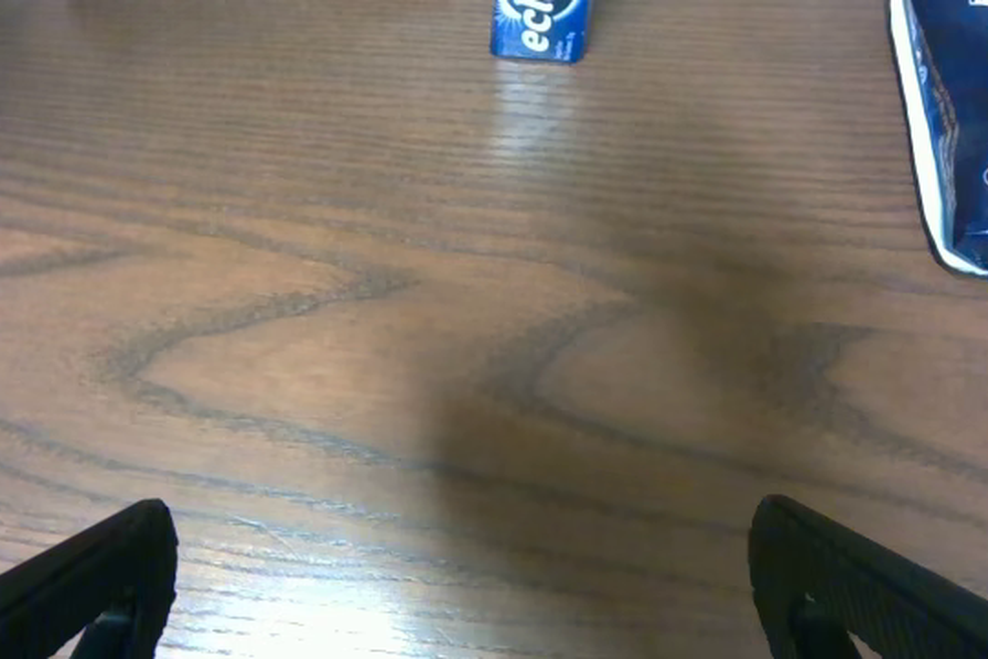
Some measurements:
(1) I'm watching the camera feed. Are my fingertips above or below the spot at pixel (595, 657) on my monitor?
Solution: above
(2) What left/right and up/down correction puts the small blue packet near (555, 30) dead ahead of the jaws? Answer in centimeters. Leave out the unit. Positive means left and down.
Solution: -3.8, -8.1
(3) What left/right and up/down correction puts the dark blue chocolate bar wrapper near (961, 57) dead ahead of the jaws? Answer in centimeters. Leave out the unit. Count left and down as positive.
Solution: -18.3, -7.1
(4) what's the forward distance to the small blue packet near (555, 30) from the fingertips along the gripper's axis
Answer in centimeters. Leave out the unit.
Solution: 18.6
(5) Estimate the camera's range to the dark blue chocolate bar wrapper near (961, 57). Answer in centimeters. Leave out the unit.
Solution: 21.4
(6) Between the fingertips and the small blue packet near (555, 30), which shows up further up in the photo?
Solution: the small blue packet near (555, 30)
